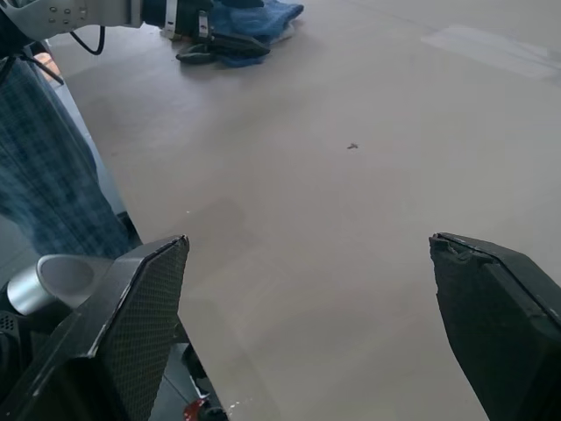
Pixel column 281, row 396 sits 7 inches from the camera.
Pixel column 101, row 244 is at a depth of 33 inches.
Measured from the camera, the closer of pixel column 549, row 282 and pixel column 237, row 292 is pixel column 549, row 282.
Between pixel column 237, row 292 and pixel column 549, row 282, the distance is 7 inches.
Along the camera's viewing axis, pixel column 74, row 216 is 30 inches out.
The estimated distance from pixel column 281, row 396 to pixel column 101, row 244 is 32 inches.
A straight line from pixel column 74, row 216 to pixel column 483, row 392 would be 34 inches long.
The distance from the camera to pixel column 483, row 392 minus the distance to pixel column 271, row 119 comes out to -10 inches.
